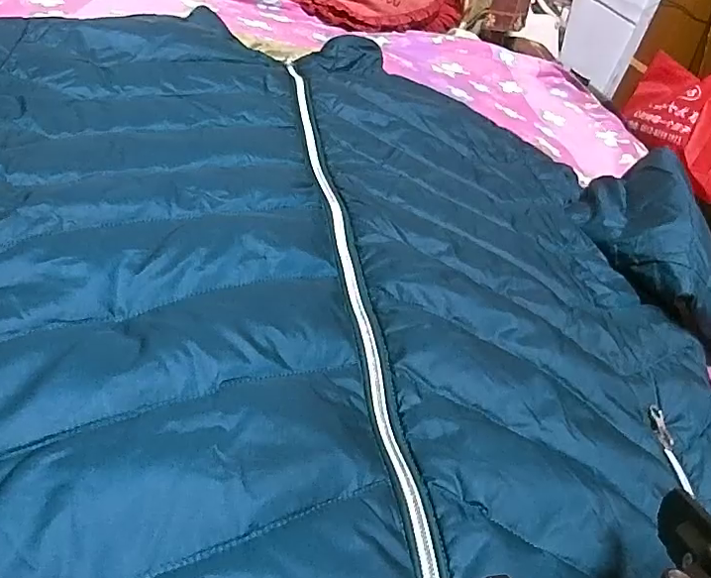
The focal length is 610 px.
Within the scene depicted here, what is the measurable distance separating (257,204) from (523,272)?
158 mm

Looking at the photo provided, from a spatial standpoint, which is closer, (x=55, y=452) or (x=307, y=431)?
(x=55, y=452)

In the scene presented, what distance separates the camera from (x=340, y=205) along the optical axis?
338mm

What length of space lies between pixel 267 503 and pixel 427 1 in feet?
3.67

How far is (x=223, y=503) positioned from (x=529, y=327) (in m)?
0.19

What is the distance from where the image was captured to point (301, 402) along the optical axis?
0.20 meters

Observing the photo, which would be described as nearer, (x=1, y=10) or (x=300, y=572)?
(x=300, y=572)

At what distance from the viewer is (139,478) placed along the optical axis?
148 mm

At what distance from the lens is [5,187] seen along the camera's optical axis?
24.2 centimetres

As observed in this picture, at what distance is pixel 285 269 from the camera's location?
0.858 feet

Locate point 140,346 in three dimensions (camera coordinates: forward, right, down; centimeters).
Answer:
(19.1, -7.0, 1.8)

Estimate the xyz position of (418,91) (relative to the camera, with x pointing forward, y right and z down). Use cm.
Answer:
(54.2, 6.4, -18.1)

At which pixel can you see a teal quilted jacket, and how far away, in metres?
(137,382), 0.178 metres

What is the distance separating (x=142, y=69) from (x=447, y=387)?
30.7cm

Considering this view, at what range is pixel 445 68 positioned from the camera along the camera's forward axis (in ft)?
2.85

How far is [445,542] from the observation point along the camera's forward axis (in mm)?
178

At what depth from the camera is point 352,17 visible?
1.01 meters

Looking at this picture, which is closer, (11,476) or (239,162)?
(11,476)
